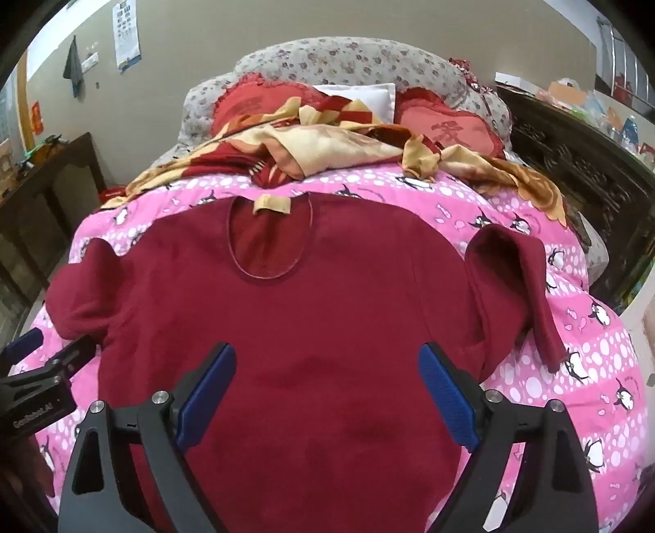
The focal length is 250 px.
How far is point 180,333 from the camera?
21.2 cm

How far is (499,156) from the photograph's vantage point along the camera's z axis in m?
0.629

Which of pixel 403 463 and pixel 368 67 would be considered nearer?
pixel 403 463

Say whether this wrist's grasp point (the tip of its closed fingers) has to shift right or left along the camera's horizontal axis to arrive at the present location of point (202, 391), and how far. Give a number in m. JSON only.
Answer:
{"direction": "left", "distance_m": 0.046}

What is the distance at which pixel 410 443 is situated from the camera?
0.144 m

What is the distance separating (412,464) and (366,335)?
4.45 inches

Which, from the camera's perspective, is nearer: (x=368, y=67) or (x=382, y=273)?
(x=382, y=273)

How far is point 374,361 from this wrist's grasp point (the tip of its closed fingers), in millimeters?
79

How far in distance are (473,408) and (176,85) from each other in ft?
4.903

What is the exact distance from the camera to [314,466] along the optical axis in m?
0.139

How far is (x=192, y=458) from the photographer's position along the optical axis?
13.8 centimetres

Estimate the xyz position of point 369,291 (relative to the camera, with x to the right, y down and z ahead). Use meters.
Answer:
(0.037, 0.014, 0.228)

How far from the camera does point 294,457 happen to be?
14.4 cm

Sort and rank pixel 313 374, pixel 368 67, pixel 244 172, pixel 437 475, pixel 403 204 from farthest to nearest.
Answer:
pixel 368 67
pixel 244 172
pixel 403 204
pixel 313 374
pixel 437 475

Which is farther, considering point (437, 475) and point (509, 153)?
point (509, 153)

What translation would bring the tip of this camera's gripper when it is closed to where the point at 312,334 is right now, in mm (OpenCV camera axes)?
(-15, 13, 80)

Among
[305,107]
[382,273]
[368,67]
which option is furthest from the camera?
[368,67]

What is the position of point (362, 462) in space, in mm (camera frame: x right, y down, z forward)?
(24, 130, 139)

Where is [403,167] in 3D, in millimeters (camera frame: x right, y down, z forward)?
(121, -173, 365)

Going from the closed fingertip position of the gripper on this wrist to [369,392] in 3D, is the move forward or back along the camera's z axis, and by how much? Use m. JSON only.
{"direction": "forward", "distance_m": 0.048}

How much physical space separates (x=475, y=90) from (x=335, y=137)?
86.1 centimetres

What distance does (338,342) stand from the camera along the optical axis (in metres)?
0.203

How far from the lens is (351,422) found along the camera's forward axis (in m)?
0.163

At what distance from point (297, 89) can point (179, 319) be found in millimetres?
661

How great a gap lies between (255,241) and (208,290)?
7.4 cm

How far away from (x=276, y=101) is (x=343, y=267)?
1.957 feet

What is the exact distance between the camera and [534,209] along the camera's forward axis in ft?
1.194
